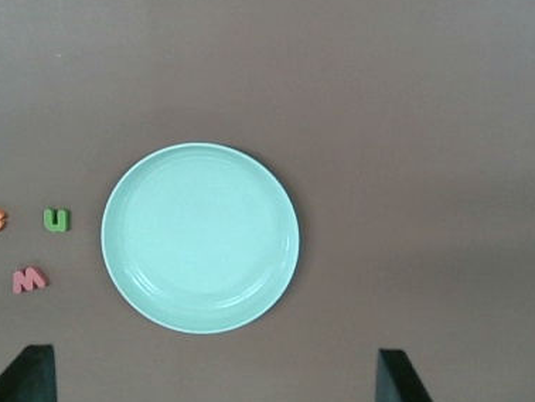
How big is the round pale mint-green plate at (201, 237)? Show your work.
Actual size ≈ 19.9 cm
Opposite edges: (112, 194), (289, 282)
Size in pixels = √((289 − 112)² + (282 − 194)²) = 198 px
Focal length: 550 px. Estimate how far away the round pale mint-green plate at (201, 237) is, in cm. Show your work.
Depth = focal length × actual size / size in pixels = 550 × 19.9 / 198 = 55.3 cm
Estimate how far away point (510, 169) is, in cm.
54.6
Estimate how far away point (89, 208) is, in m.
0.573
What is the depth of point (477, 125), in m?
0.541
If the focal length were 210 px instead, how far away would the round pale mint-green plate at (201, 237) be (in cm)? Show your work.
Depth = focal length × actual size / size in pixels = 210 × 19.9 / 198 = 21.1 cm
